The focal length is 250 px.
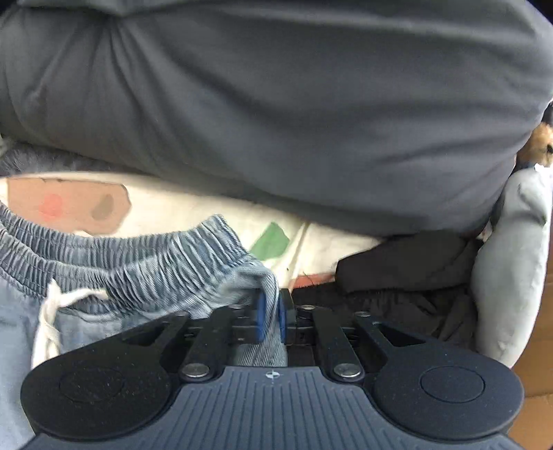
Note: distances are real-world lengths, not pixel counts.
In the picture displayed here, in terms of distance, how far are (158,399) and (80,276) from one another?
17.6cm

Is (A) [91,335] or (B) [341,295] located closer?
(A) [91,335]

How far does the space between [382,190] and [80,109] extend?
31.1 cm

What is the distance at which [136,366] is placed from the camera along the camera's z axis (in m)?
0.053

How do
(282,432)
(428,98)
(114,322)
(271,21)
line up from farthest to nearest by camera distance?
1. (114,322)
2. (428,98)
3. (271,21)
4. (282,432)

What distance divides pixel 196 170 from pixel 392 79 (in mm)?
195

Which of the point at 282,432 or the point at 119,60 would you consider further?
the point at 119,60

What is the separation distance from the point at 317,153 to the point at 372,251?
0.113 meters

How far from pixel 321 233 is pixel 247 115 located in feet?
0.495

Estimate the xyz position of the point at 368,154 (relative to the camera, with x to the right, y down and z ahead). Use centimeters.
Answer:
(7.2, -6.5, 18.6)

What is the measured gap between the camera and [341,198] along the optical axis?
0.742ft

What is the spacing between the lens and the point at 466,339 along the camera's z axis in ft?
0.622

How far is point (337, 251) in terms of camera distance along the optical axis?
27.3 cm

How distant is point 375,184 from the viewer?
206 mm

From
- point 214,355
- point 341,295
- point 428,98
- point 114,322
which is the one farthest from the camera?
point 341,295

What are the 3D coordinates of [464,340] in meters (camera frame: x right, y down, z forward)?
(0.184, 0.099, 0.190)

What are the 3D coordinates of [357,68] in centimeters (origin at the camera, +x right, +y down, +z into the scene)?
(4.9, -10.3, 12.7)

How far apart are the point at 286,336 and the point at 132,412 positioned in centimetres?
6.5

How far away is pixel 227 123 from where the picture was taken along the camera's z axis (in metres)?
0.193

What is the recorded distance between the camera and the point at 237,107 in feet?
0.588

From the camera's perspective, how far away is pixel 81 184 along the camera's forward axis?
0.235 m

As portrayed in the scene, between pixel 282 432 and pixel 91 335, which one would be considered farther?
pixel 91 335

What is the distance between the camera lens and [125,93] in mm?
180
